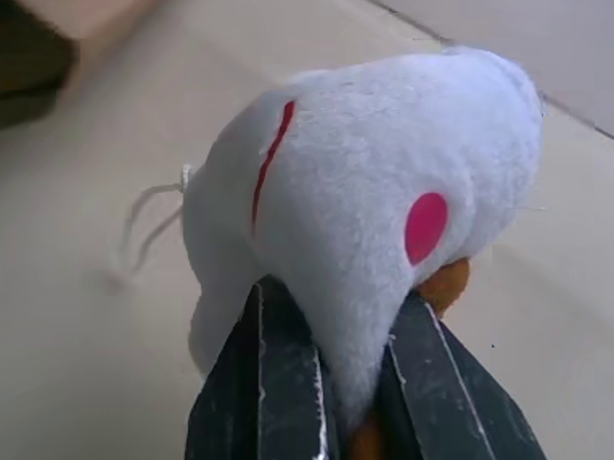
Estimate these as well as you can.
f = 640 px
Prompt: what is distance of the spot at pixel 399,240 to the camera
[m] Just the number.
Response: 0.074

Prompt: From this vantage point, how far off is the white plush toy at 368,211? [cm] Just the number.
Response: 7.2

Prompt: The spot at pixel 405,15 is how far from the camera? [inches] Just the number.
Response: 8.6

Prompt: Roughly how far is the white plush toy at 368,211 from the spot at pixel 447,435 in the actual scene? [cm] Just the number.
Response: 2.5

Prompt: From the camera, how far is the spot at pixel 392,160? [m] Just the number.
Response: 0.077

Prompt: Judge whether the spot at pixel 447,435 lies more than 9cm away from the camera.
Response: no

